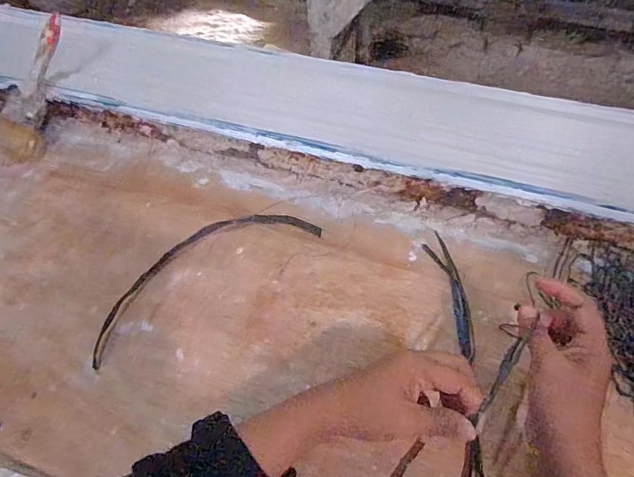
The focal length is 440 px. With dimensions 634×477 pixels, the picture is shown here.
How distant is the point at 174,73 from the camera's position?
26.56 inches

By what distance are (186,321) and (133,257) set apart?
111 millimetres

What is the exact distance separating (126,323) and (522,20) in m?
2.360

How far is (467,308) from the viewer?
460 millimetres

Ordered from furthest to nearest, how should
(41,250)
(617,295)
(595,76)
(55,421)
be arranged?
1. (595,76)
2. (41,250)
3. (617,295)
4. (55,421)

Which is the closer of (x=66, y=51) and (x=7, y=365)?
(x=7, y=365)

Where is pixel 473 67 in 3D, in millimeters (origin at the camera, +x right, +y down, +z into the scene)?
(836, -909, 2318)

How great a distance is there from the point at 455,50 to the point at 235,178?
212.8 cm

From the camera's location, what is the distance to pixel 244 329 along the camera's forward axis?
457mm

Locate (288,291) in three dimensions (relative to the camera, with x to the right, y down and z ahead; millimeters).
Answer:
(-31, 57, 482)

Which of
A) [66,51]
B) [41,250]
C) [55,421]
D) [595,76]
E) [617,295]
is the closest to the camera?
[55,421]

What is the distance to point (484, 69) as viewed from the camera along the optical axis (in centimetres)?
230.9

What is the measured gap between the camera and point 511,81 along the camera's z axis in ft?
7.504

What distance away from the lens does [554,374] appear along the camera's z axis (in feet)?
1.065

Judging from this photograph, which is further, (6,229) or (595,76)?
(595,76)

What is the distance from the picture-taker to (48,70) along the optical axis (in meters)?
0.623

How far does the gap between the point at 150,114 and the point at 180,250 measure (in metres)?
0.200

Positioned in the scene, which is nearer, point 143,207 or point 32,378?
point 32,378

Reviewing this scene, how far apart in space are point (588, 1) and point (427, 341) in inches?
88.24

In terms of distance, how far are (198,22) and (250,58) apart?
2.218m

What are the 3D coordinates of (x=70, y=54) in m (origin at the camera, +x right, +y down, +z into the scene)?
(-0.351, -0.262, 0.629)

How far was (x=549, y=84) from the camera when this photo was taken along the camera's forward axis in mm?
2234

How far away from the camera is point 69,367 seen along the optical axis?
1.433 feet
